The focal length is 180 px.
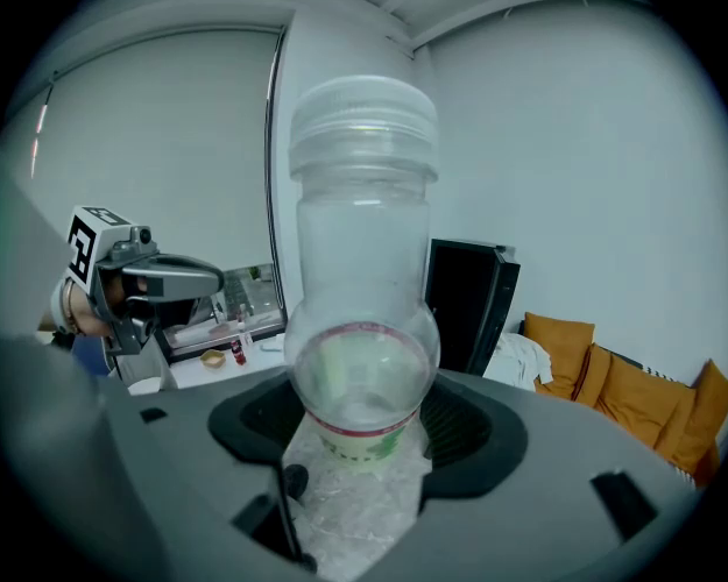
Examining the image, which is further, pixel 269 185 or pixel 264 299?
pixel 264 299

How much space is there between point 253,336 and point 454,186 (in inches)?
68.83

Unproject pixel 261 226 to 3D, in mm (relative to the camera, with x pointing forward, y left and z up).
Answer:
(903, 595, 373)

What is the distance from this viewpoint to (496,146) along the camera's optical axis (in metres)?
0.713

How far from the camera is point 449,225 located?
113.8cm

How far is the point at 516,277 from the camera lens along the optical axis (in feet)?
1.127

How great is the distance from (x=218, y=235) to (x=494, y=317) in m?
1.283

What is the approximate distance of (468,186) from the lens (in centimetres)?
94.6

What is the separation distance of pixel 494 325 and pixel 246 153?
53.32 inches

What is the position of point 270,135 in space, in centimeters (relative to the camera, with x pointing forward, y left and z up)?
(73.8, 53.8, 88.9)

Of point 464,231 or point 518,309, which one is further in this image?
point 464,231

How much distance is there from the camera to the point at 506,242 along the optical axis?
85.9 centimetres

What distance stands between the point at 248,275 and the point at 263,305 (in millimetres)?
271

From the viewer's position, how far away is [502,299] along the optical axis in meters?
0.378

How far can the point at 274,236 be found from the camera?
3.157ft

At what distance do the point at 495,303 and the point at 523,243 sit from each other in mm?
748

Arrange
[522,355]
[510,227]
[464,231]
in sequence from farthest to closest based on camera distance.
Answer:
[464,231] > [510,227] > [522,355]

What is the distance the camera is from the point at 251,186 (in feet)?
2.614

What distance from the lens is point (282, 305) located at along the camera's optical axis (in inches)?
45.53

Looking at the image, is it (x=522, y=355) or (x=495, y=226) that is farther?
(x=495, y=226)

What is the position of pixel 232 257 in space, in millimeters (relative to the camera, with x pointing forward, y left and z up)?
(873, 761, 189)

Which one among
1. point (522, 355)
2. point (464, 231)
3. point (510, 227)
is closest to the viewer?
point (522, 355)

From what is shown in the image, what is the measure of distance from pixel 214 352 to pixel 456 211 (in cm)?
188.6
